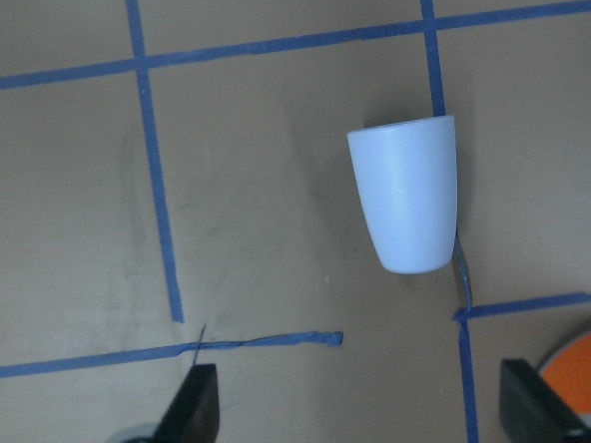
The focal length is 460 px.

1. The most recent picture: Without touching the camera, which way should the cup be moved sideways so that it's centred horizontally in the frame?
Left.
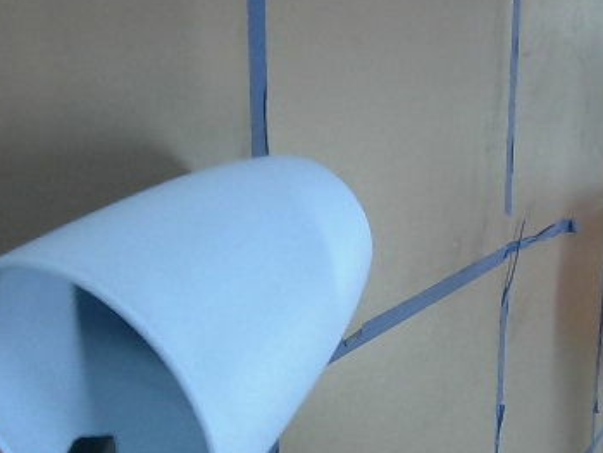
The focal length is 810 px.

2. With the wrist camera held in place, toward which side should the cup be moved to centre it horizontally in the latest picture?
Right.
